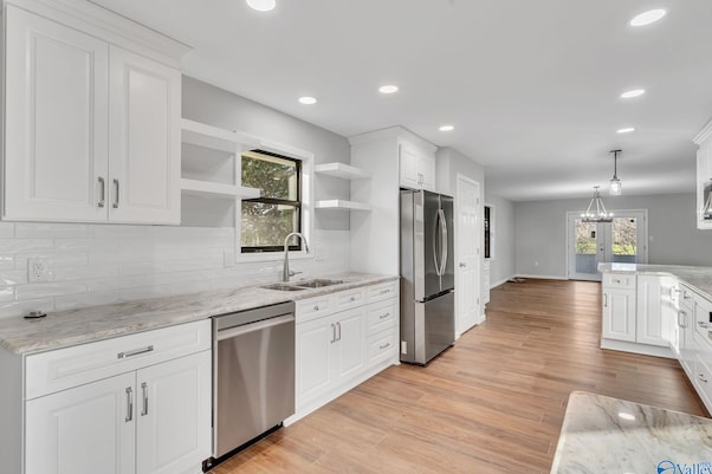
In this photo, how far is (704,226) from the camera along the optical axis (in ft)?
13.2

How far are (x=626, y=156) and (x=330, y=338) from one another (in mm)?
4890

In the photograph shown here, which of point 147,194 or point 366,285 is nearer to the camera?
point 147,194

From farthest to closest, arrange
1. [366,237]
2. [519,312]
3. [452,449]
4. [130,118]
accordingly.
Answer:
[519,312] > [366,237] > [452,449] > [130,118]

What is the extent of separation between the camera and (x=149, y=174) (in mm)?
2073

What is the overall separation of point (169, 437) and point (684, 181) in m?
9.61

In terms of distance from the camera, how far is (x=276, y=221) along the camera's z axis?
343 centimetres

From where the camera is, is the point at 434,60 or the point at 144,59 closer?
the point at 144,59

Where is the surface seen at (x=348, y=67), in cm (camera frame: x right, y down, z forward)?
(-5, -114, 251)

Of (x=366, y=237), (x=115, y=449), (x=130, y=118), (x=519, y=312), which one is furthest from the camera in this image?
(x=519, y=312)

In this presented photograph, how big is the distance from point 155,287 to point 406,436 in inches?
75.6

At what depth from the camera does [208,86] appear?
273 centimetres

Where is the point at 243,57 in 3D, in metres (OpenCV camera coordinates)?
(-0.72, -1.14, 2.35)

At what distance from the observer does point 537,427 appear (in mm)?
2634

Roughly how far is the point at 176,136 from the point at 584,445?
2.33 metres

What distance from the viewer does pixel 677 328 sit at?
12.5ft

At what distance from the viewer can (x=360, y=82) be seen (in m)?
2.74

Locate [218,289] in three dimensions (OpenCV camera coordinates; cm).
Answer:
(-104, 39, 279)

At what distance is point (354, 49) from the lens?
226 cm

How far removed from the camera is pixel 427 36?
212 cm

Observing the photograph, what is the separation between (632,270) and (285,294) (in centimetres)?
415

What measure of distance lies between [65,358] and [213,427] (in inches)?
35.9

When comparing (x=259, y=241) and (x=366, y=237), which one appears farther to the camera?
(x=366, y=237)
